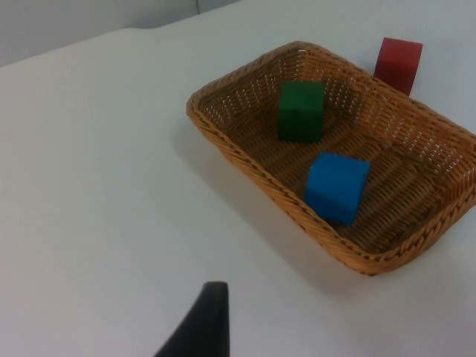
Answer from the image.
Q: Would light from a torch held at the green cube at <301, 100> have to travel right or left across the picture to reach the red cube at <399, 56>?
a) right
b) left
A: a) right
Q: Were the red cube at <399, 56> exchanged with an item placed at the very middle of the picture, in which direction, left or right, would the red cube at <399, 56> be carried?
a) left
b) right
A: a) left
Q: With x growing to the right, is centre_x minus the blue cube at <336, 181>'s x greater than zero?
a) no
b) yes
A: a) no
